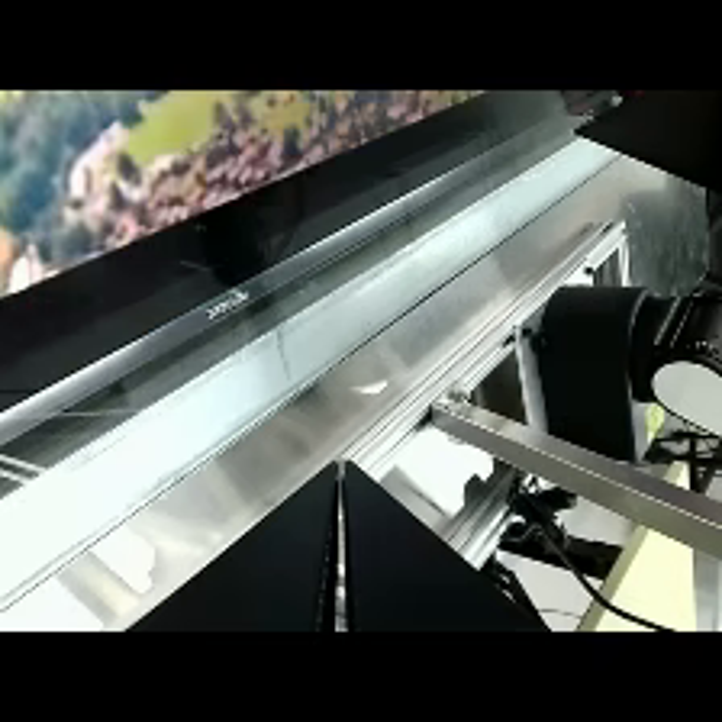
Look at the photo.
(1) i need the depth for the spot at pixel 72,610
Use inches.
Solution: The spot at pixel 72,610 sits about 13.0 in away.
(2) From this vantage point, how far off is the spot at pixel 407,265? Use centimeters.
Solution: Its depth is about 50.3 cm.
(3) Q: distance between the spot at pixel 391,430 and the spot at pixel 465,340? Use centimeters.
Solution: The distance is about 11.2 cm.
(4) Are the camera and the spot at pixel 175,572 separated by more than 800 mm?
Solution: no
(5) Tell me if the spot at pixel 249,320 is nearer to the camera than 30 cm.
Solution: no
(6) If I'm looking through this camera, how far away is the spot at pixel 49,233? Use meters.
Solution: Roughly 0.322 m from the viewpoint.
